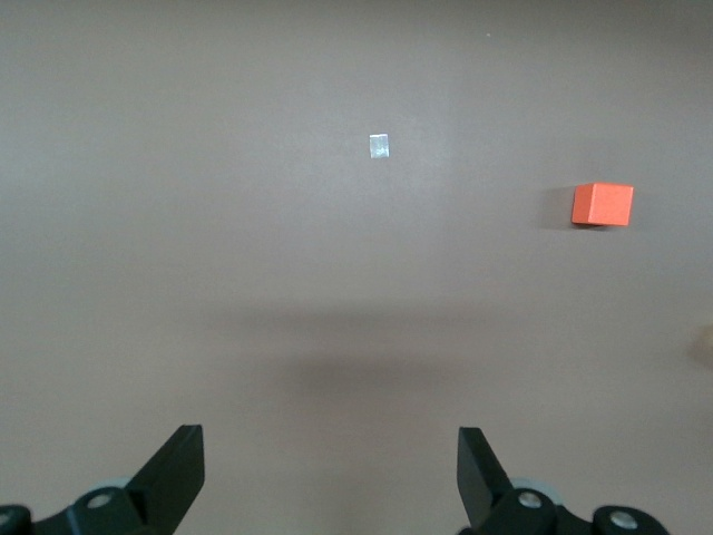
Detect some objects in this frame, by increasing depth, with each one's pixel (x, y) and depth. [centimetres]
- orange cube: [594, 203], 52.4 cm
- silver square sticker: [379, 146], 56.5 cm

